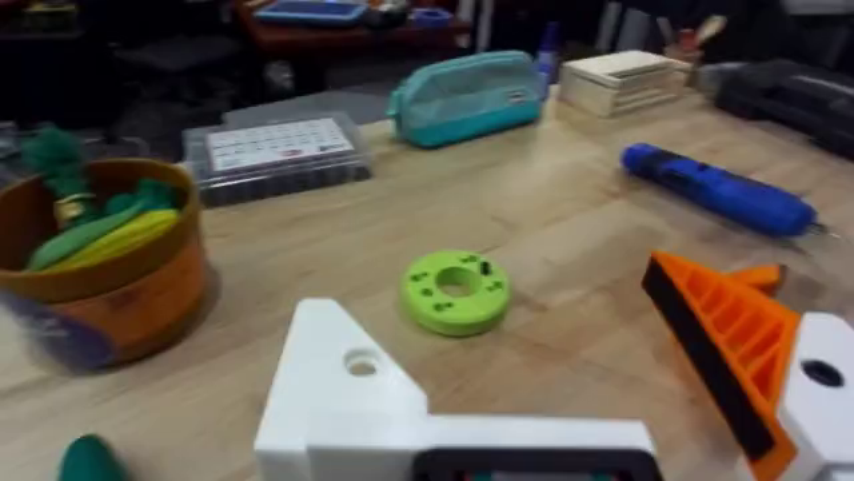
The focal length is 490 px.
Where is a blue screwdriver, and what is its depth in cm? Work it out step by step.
Pixel: (722, 187)
Opposite edges: (710, 210), (725, 170)
Apparent size = √((725 - 710)² + (210 - 170)²) = 43 px
Physical size ≈ 4.6 cm
Distance = focal length · physical size / apparent size = 490 · 4.6 / 43 = 52.4 cm
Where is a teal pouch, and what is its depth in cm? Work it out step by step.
Pixel: (466, 98)
Opposite edges: (457, 59), (476, 136)
Apparent size = √((476 - 457)² + (136 - 59)²) = 79 px
Physical size ≈ 10.3 cm
Distance = focal length · physical size / apparent size = 490 · 10.3 / 79 = 63.9 cm
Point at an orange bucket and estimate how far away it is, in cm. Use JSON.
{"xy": [120, 307], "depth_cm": 31.2}
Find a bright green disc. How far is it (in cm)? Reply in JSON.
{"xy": [455, 290], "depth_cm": 42.2}
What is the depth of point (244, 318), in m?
0.388
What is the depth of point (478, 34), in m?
2.905
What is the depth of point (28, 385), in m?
0.330
